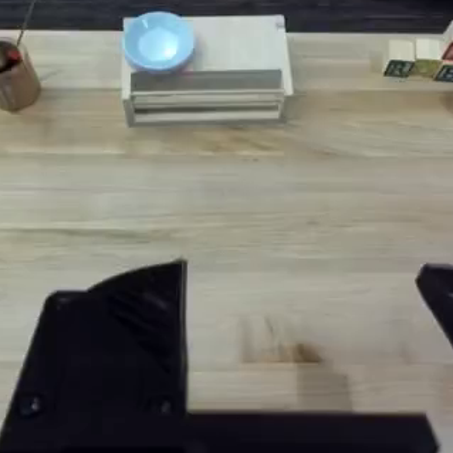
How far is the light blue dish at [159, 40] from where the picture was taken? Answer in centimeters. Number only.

57.0

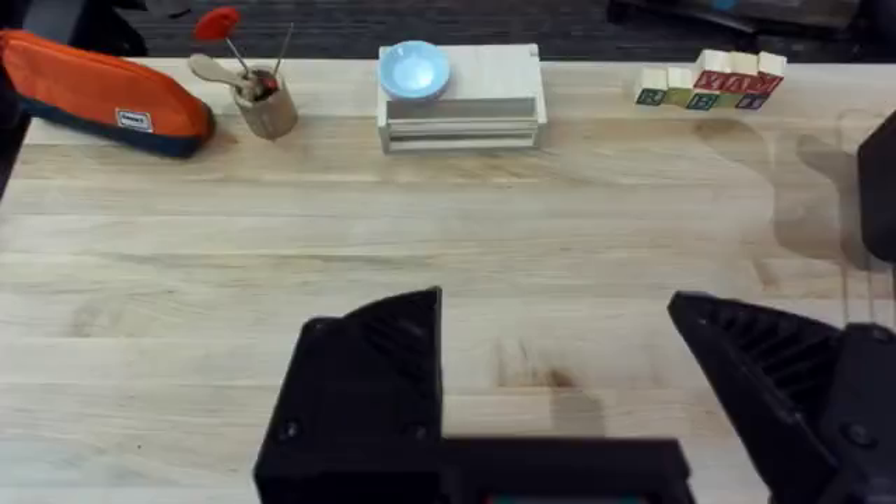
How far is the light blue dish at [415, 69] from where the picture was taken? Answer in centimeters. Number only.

56.9

